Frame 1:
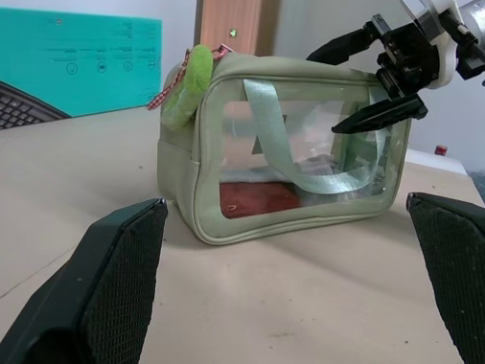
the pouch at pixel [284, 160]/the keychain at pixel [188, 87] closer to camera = keychain
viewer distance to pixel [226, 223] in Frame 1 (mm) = 351
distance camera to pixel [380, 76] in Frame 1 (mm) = 372
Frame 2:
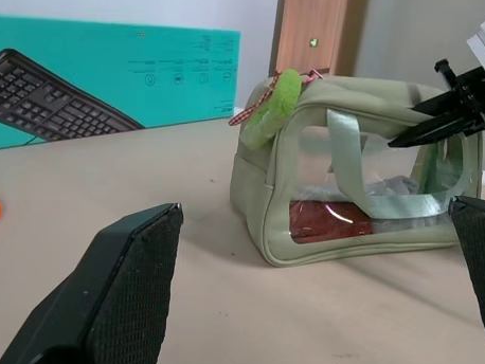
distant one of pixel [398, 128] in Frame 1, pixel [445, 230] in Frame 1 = pixel [398, 128] in Frame 1
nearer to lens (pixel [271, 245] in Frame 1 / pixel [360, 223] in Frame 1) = pixel [271, 245] in Frame 1
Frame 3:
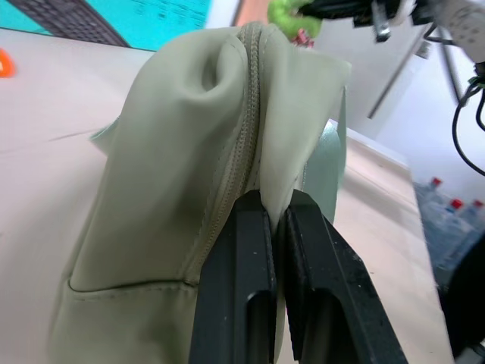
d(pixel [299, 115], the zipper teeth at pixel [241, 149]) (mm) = 20
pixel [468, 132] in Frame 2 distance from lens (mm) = 378
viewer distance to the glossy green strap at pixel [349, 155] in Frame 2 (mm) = 349
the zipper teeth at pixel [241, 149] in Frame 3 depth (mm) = 92
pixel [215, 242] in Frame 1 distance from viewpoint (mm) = 350
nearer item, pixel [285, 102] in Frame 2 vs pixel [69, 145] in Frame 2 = pixel [285, 102] in Frame 2
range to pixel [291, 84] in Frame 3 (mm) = 93
